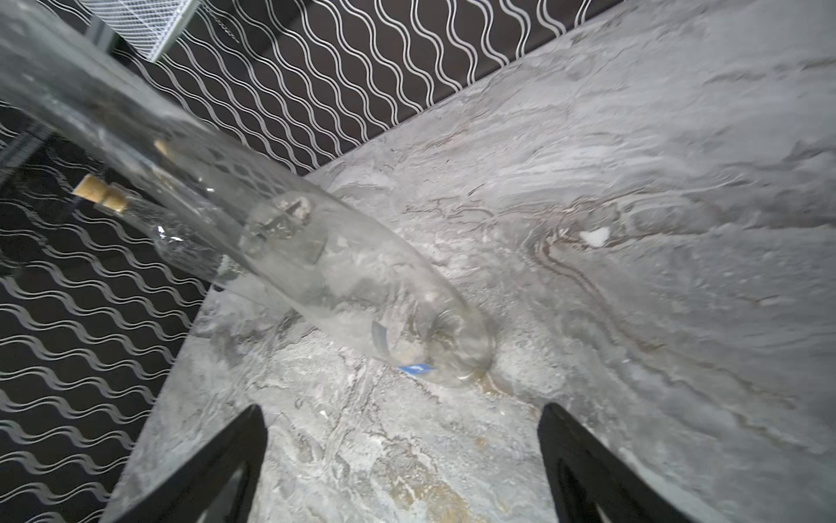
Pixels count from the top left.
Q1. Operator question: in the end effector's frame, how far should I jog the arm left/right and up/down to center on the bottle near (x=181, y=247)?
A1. Move the gripper 25.3cm to the left and 5.1cm down.

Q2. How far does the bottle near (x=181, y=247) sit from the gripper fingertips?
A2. I'd put it at 34.7cm.

